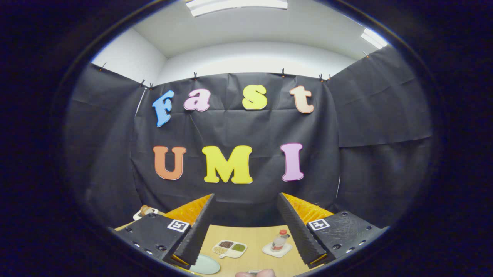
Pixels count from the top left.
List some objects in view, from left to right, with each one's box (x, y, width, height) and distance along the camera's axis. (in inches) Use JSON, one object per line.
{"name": "blue letter", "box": [152, 90, 22, 37], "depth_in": 34.7}
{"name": "orange letter", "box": [153, 146, 33, 34], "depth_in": 31.7}
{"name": "pink letter", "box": [184, 89, 27, 23], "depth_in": 35.3}
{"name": "yellow letter", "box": [202, 145, 51, 39], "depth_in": 32.4}
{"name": "yellow letter", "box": [242, 85, 25, 25], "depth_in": 35.6}
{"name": "pink letter", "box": [280, 143, 24, 39], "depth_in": 32.5}
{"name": "pink letter", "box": [290, 86, 24, 27], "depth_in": 34.7}

